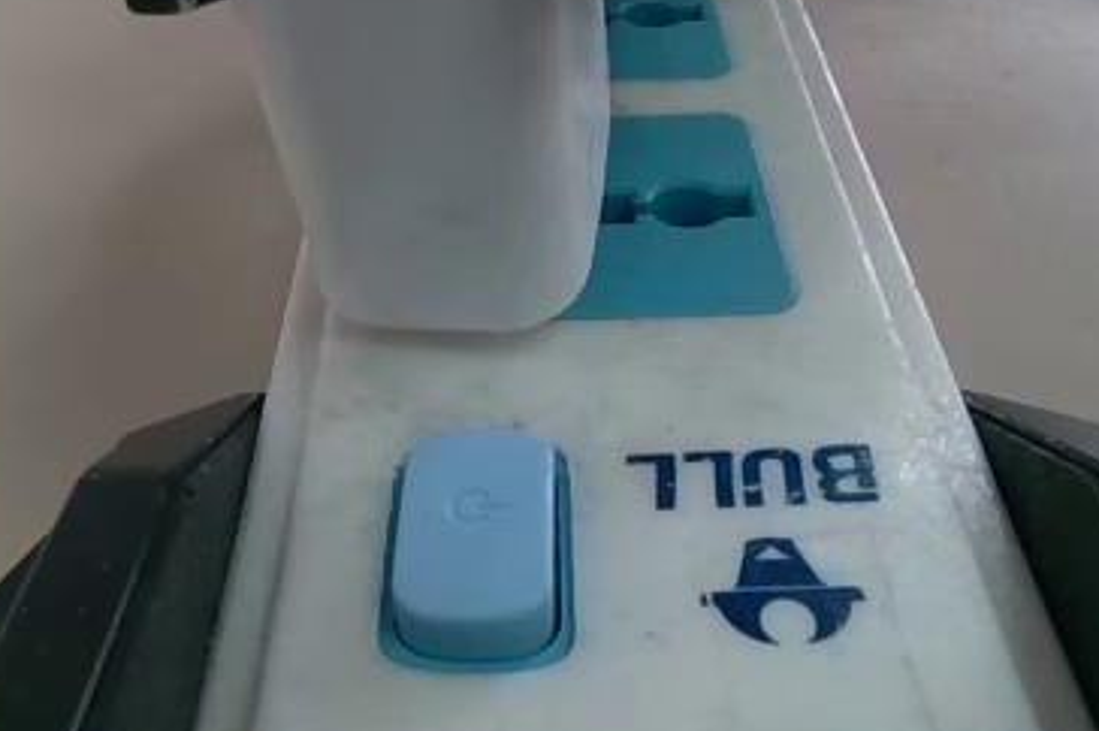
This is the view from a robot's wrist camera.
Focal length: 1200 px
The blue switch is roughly 0.5 in across.
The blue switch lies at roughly 3.1 in from the camera.
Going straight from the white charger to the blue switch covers 1.4 in.
